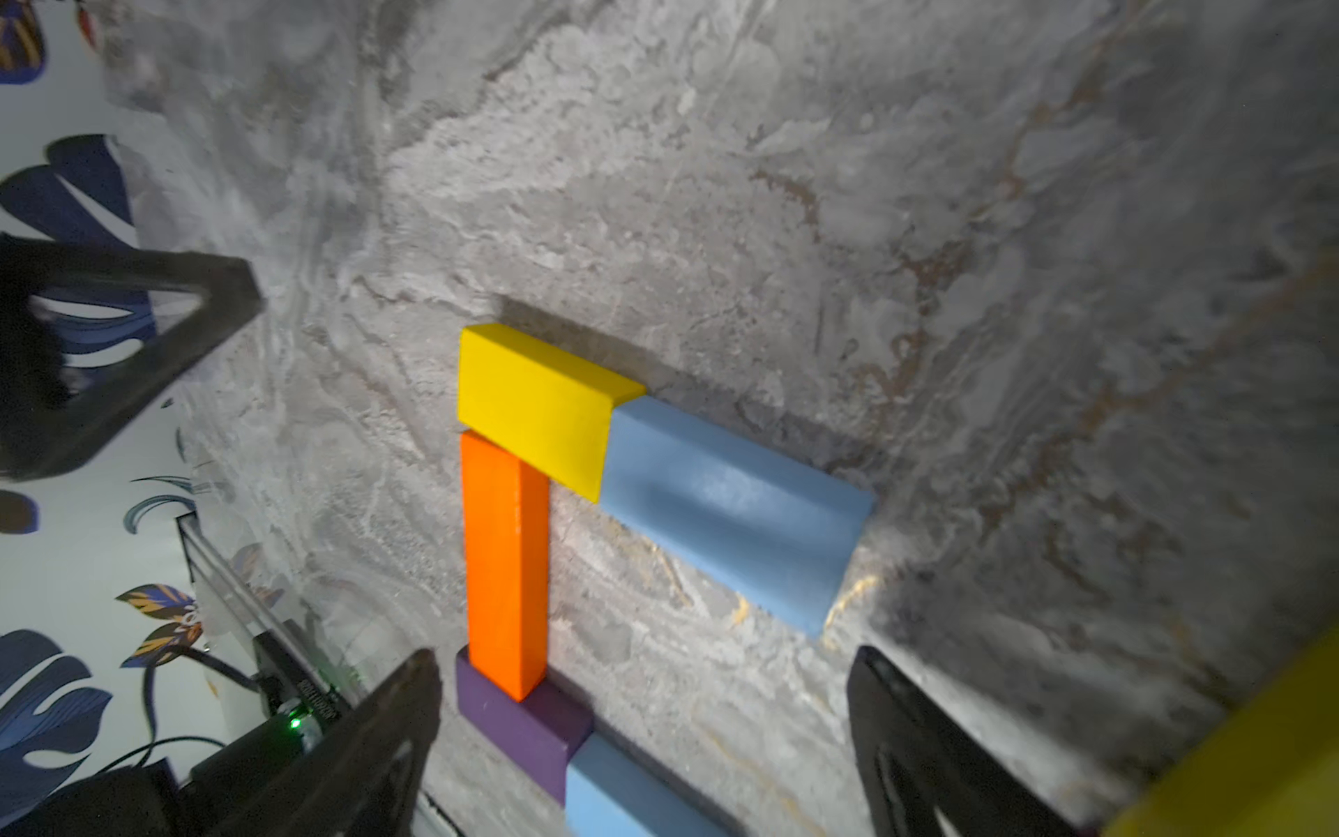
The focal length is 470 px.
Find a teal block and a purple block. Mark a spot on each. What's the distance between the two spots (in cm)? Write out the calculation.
Teal block: at (621, 803), depth ≈ 14.9 cm
Purple block: at (541, 727), depth ≈ 16.5 cm
Difference across the image ≈ 3.2 cm
Depth difference = 16.5 - 14.9 = 1.6 cm
Straight-line distance = sqrt(difference across the image^2 + depth difference^2) = sqrt(3.2^2 + 1.6^2) = 3.6 cm
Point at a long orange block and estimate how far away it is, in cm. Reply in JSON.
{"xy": [504, 489], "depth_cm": 14.8}
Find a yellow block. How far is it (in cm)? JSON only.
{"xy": [537, 396], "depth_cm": 13.0}
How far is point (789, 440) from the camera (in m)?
0.108
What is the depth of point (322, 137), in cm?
19.5
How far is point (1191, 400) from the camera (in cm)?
7.1
